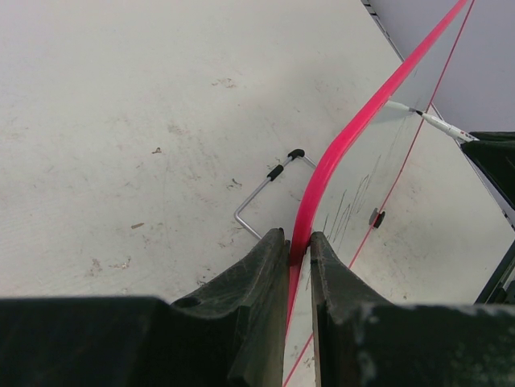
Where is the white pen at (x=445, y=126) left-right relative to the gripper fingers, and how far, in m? 0.139 meters to the right
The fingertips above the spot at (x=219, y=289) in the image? yes
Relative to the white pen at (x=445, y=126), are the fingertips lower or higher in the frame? lower
